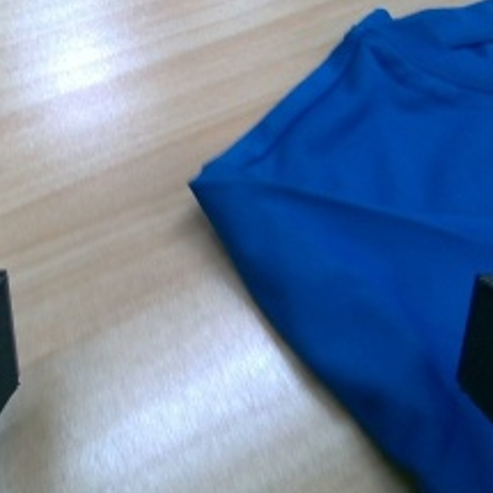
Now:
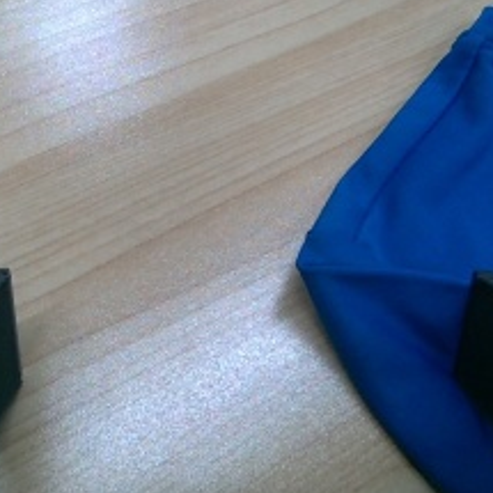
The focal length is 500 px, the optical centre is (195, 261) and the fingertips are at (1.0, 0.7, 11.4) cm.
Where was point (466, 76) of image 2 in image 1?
[350, 59]
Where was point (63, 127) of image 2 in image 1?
[31, 93]
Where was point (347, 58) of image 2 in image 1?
[261, 49]
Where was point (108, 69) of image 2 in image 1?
[81, 48]
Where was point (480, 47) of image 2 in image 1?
[361, 36]
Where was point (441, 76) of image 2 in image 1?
[332, 60]
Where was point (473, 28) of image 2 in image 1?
[361, 24]
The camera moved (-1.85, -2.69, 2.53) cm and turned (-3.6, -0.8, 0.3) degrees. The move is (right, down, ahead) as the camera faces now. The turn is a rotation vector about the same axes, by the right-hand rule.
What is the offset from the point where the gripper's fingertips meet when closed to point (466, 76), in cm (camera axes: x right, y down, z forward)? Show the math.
In image 1: (350, 59)
Lens distortion: small
Without the rotation = (350, 59) rotated by (3.6, 0.8, -0.3) degrees = (361, 20)
Parallax in x = 361 - 466 = -105 px
Pixels from centre = 361 - 195 = 166 px
Depth = (focal length × move right - pixels from centre × move ahead) / parallax = (500 × (-1.85) - 166 × 2.53) / (-105) = (-925 - 419.98) / (-105) = -1344.98 / (-105) = 12.8 cm
Right of the camera = (x - centre x) × depth / focal length = (466 - 195) × 12.8 / 500 = 6.9 cm
Down from the camera = (y - centre y) × depth / focal length = (76 - 261) × 12.8 / 500 = -4.7 cm
Offset = (right, down, depth) - fingertips = (6.9, -4.7, 12.8) - (1.0, 0.7, 11.4) = (5.9, -5.4, 1.4) cm
If I closed now, would that point be between the fingertips? no
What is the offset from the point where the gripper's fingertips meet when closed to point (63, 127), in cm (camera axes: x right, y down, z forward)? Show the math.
In image 1: (31, 93)
Lens distortion: small
Without the rotation = (31, 93) rotated by (3.6, 0.8, -0.3) degrees = (34, 59)
Parallax in y = 59 - 127 = -68 px
Pixels from centre = 59 - 261 = -202 px
Depth = (focal length × move down - pixels from centre × move ahead) / parallax = (500 × (-2.69) - (-202) × 2.53) / (-68) = (-1345 - (-511.06)) / (-68) = -833.94 / (-68) = 12.3 cm
Right of the camera = (x - centre x) × depth / focal length = (63 - 195) × 12.3 / 500 = -3.2 cm
Down from the camera = (y - centre y) × depth / focal length = (127 - 261) × 12.3 / 500 = -3.3 cm
Offset = (right, down, depth) - fingertips = (-3.2, -3.3, 12.3) - (1.0, 0.7, 11.4) = (-4.2, -4.0, 0.9) cm
If I closed now, would that point be between the fingertips? no
